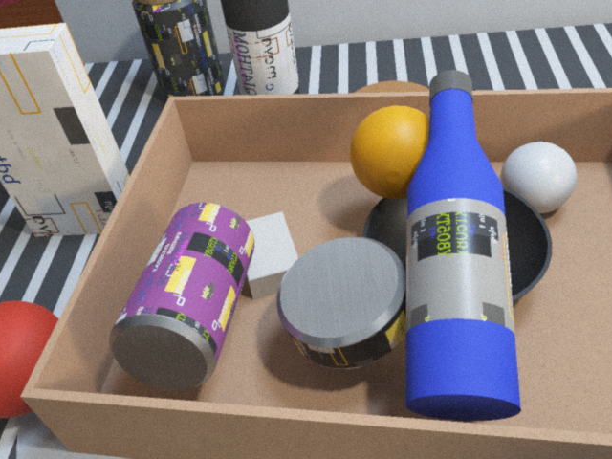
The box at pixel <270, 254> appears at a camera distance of 46.0 cm.
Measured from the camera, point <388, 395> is 39.6 cm away.
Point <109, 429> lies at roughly 35.7 cm from the camera.
